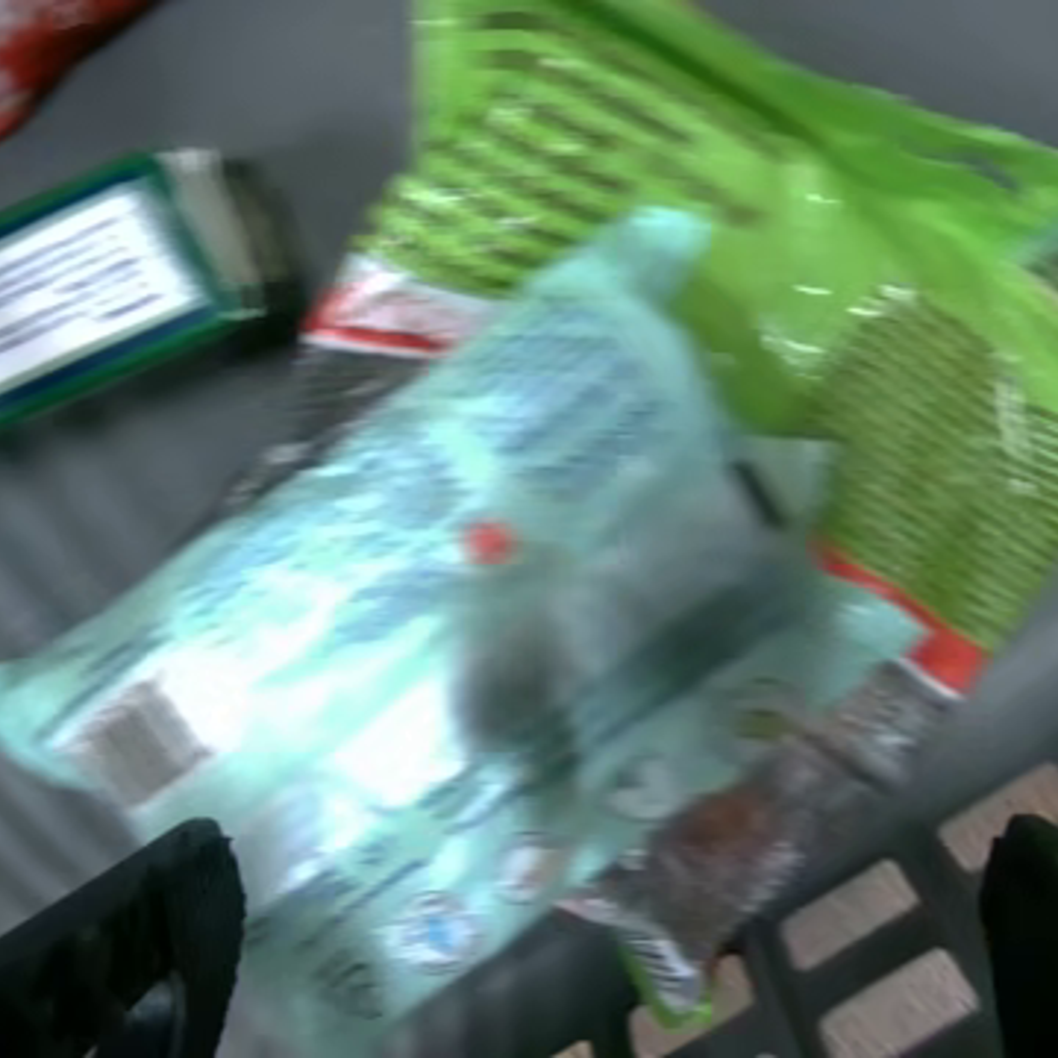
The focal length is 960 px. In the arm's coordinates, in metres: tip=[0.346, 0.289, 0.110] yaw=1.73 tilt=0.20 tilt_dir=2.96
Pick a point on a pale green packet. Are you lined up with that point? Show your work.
Pale green packet: at (504, 633)
Spot straight below the gripper: (594, 708)
Gap right in the picture ≈ -0.011 m
Gap up in the picture ≈ 0.011 m
Picture right, in the arm's axes = (cos(yaw), sin(yaw)) = (cos(1.73), sin(1.73)) = (-0.159, 0.987)
Picture up, in the arm's axes = (-sin(yaw), cos(yaw)) = (-0.987, -0.159)
Move = gap right × picture right + gap up × picture up = -0.011 × (-0.159, 0.987) + 0.011 × (-0.987, -0.159) = (-0.009, -0.013) m
Goal = tip + move = (0.346, 0.289) + (-0.009, -0.013) = (0.337, 0.276) m
Length of the move = √((-0.009)² + (-0.013)²) = 0.016 m
Lined up (within 0.02 m)? 0.016 < 0.02, so yes
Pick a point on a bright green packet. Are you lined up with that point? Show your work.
Bright green packet: at (953, 307)
Spot straight below the gripper: (594, 708)
Gap right in the picture ≈ 0.053 m
Gap up in the picture ≈ 0.052 m
Picture right, in the arm's axes = (cos(yaw), sin(yaw)) = (cos(1.73), sin(1.73)) = (-0.159, 0.987)
Picture up, in the arm's axes = (-sin(yaw), cos(yaw)) = (-0.987, -0.159)
Move = gap right × picture right + gap up × picture up = 0.053 × (-0.159, 0.987) + 0.052 × (-0.987, -0.159) = (-0.060, 0.044) m
Goal = tip + move = (0.346, 0.289) + (-0.060, 0.044) = (0.286, 0.333) m
Length of the move = √((-0.060)² + 0.044²) = 0.074 m
Lined up (within 0.02 m)? 0.074 ≥ 0.02, so no
